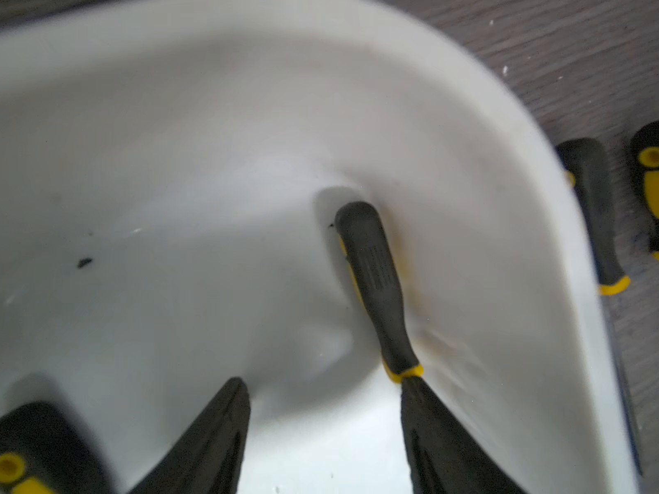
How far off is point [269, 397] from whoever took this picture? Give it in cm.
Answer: Somewhere near 9.6 centimeters.
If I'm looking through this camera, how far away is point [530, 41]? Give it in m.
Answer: It's about 0.102 meters away.
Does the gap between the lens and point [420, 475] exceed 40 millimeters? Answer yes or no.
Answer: yes
